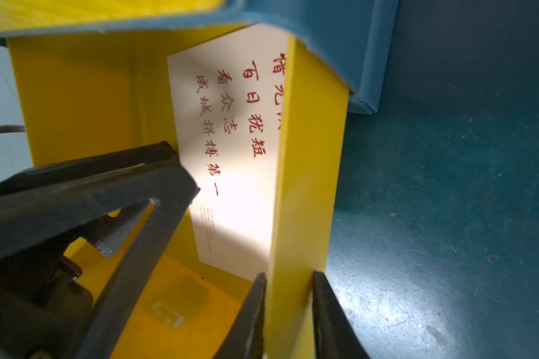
> The cream postcard at <239, 182> relative to the end effector axis, up/down, as seen from the wrist camera?
up by 18 mm
> How far should you strafe to line up with the cream postcard at <239, 182>?
Options: left by 29 mm | right by 29 mm
left by 29 mm
> Along the approach vector, what's the offset from the TCP to the cream postcard at <239, 182>?
Options: 56 mm | 35 mm | 22 mm
56 mm
